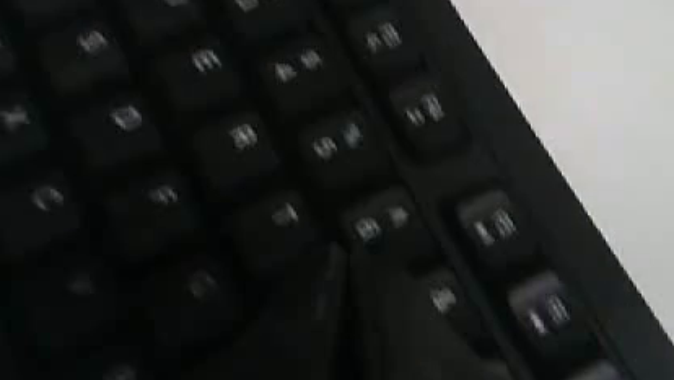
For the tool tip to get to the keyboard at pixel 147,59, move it 4.0 centimetres left, 2.7 centimetres up and 5.8 centimetres forward.
